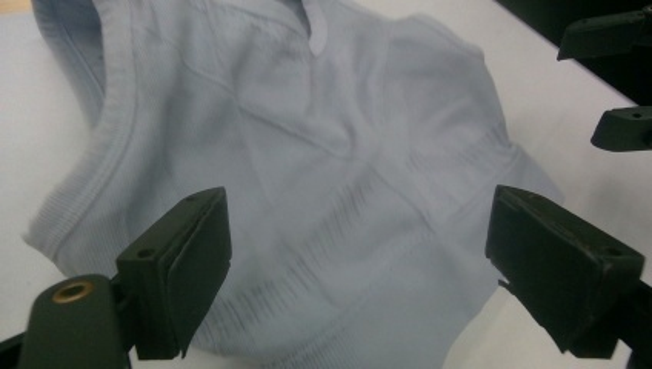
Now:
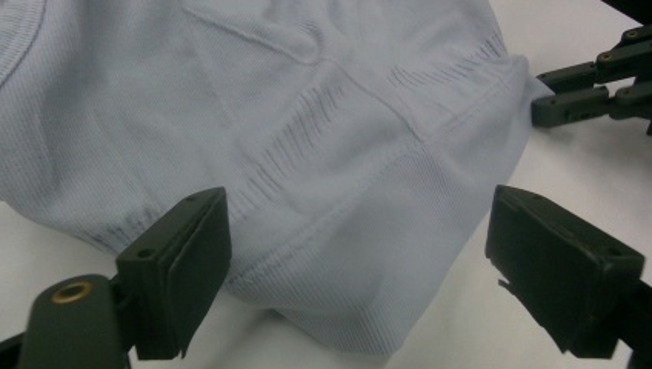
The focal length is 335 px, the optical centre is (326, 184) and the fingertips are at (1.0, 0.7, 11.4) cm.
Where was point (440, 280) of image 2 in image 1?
[446, 355]
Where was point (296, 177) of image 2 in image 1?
[329, 267]
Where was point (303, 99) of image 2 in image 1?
[338, 194]
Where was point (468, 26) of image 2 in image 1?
[477, 112]
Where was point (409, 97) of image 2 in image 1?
[425, 188]
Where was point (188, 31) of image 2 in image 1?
[241, 126]
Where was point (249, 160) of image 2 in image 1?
[290, 250]
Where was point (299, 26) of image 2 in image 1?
[334, 119]
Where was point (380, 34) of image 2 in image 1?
[401, 117]
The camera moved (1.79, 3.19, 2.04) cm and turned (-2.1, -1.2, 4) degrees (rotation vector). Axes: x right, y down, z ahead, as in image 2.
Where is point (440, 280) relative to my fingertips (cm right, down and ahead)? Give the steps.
Match in image 1: (446, 355)
Lens distortion: small
Corrected for the turn = (446, 355) rotated by (2.1, 1.2, -4) degrees = (463, 332)
Shift in y = 332 - 280 = 52 px
Pixels from centre = 332 - 184 = 148 px
Depth = (focal length × move down - pixels from centre × move ahead) / shift = (335 × 3.19 - 148 × 2.04) / 52 = (1068.65 - 301.92) / 52 = 766.73 / 52 = 14.7 cm
Right of the camera = (x - centre x) × depth / focal length = (440 - 326) × 14.7 / 335 = 5.0 cm
Down from the camera = (y - centre y) × depth / focal length = (280 - 184) × 14.7 / 335 = 4.2 cm
Offset = (right, down, depth) - fingertips = (5.0, 4.2, 14.7) - (1.0, 0.7, 11.4) = (4.0, 3.5, 3.3) cm
Between the fingers? no
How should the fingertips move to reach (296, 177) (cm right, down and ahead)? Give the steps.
Match in image 1: (329, 267)
Lens distortion: small
Corrected for the turn = (329, 267) rotated by (2.1, 1.2, -4) degrees = (341, 253)
Shift in y = 253 - 177 = 76 px
Pixels from centre = 253 - 184 = 69 px
Depth = (focal length × move down - pixels from centre × move ahead) / shift = (335 × 3.19 - 69 × 2.04) / 76 = (1068.65 - 140.76) / 76 = 927.89 / 76 = 12.2 cm
Right of the camera = (x - centre x) × depth / focal length = (296 - 326) × 12.2 / 335 = -1.1 cm
Down from the camera = (y - centre y) × depth / focal length = (177 - 184) × 12.2 / 335 = -0.3 cm
Offset = (right, down, depth) - fingertips = (-1.1, -0.3, 12.2) - (1.0, 0.7, 11.4) = (-2.1, -1.0, 0.8) cm
Between the fingers? maybe
